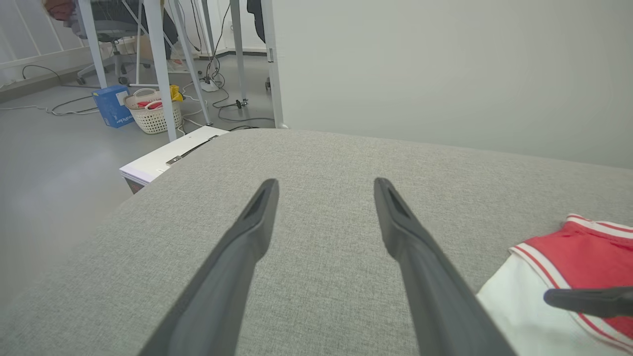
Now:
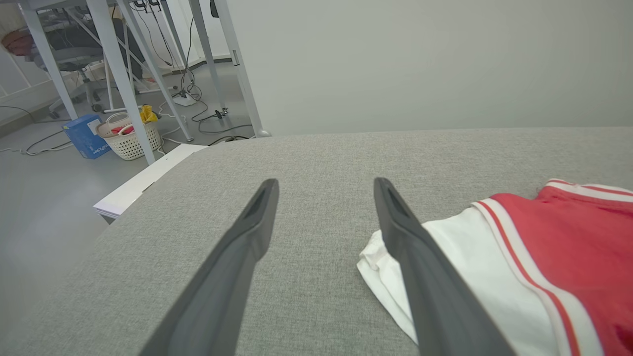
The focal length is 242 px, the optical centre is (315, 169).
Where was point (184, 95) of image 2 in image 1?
[208, 81]
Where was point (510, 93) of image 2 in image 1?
[513, 123]
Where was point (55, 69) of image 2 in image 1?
[95, 39]
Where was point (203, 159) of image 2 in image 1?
[236, 139]
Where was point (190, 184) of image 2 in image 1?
[225, 157]
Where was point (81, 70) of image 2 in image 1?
[113, 42]
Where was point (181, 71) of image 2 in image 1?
[209, 58]
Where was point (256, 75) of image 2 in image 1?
[286, 74]
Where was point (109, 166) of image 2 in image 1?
[130, 137]
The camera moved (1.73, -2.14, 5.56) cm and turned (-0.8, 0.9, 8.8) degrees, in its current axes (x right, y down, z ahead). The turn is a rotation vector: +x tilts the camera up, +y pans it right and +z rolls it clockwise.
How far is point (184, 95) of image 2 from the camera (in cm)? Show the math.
Same point in image 1: (208, 81)
Lens distortion: small
Corrected for the turn = (208, 81) rotated by (0.8, -0.9, -8.8) degrees = (190, 94)
Shift in x = 190 - 184 = 6 px, too small to triangulate
Estimated depth ≈ 183.2 cm
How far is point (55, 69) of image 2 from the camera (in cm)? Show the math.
Same point in image 1: (95, 39)
Lens distortion: too large to triangulate
Estimated depth ≈ 113.2 cm
